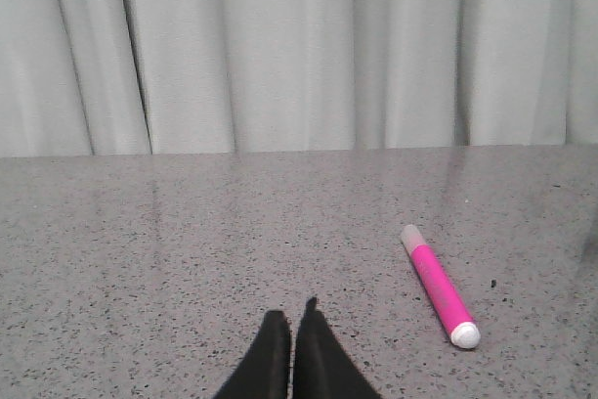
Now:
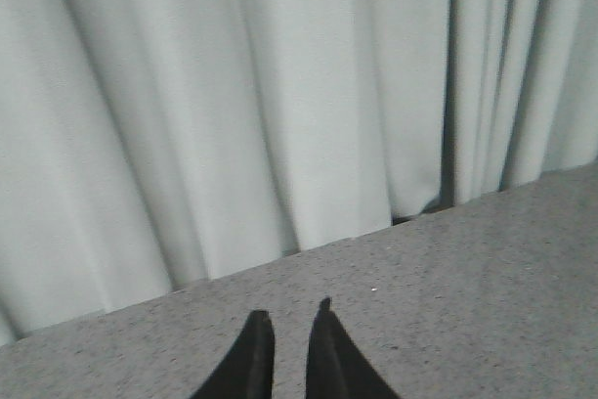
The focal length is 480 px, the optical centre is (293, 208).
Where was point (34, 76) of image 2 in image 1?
out of view
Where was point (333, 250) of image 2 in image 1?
[503, 147]
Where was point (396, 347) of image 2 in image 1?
[561, 187]
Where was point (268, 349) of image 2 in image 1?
on the gripper
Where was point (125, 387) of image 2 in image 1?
[320, 174]
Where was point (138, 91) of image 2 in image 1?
out of view
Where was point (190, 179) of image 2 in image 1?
[393, 46]
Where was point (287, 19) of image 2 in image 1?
out of view
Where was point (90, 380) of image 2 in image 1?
[294, 169]
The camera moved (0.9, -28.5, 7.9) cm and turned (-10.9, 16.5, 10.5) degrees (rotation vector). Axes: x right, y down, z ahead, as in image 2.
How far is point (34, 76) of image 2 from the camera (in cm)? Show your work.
Match in image 1: out of view, so can't triangulate
Depth by eye ~ 35.4 cm
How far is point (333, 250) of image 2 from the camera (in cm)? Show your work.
Match in image 1: (503, 147)
Lens distortion: small
Without the rotation = (503, 147) rotated by (10.9, -16.5, -10.5) degrees = (337, 35)
Parallax in y = 35 - 250 = -215 px
Pixels from centre = 35 - 208 = -173 px
Depth = (focal length * move down - pixels from centre * move ahead) / parallax = (480 * (-28.5) - (-173) * 7.9) / (-215) = (-13680 - (-1366.7)) / (-215) = -12313.3 / (-215) = 57.3 cm
